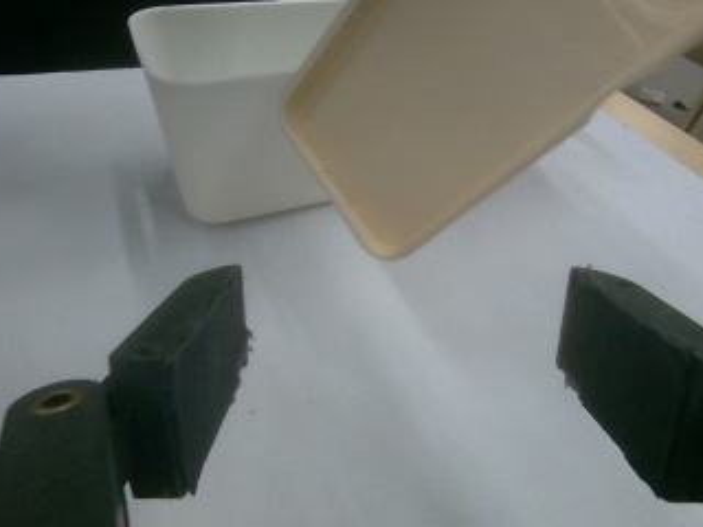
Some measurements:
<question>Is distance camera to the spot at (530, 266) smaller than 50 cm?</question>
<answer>Yes</answer>
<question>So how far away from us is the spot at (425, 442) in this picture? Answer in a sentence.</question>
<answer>The spot at (425, 442) is at a depth of 20.3 cm.</answer>
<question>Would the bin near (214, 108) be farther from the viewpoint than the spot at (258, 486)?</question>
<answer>Yes</answer>
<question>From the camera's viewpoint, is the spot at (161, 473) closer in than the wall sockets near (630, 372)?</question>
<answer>I don't see any wall sockets in this image.</answer>
